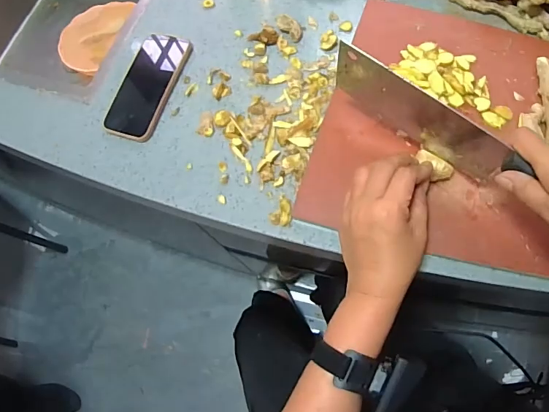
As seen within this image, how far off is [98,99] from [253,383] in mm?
459

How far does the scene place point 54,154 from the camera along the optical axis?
550 millimetres

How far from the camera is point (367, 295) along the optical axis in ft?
1.29

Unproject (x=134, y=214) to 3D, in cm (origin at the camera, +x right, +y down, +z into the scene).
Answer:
(-44.1, 3.9, 136.1)

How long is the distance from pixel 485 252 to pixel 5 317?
160.0 centimetres

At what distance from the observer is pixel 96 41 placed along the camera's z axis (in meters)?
0.84

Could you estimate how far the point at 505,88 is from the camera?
17.57 inches

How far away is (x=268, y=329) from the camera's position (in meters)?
0.69

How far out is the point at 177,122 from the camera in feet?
1.71

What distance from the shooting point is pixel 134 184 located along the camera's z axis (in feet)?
1.67

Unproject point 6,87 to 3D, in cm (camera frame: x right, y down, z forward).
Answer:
(-43.7, -16.1, 60.5)

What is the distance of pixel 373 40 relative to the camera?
1.665 feet

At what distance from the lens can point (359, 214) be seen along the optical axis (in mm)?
387

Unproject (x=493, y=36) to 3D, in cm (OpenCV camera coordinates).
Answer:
(26.3, -20.2, 46.7)
